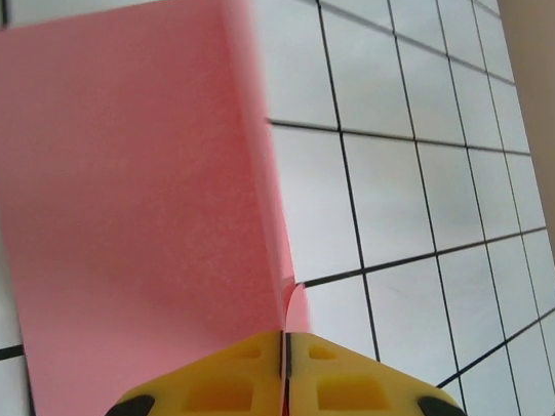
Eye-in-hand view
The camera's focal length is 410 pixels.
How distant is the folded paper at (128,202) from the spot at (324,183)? Around 14.2 cm, point to point.
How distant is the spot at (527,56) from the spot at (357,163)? Around 48.4 cm, point to point.
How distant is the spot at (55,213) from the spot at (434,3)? Around 43.6 cm, point to point.
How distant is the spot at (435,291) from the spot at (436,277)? Around 1.2 cm, point to point.
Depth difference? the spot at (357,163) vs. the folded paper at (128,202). About 13.4 cm further away.
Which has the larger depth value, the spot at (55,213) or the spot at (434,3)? The spot at (434,3), it's more distant.
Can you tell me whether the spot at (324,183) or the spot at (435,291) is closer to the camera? The spot at (324,183), it seems.
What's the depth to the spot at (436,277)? The spot at (436,277) sits about 33.8 cm away.
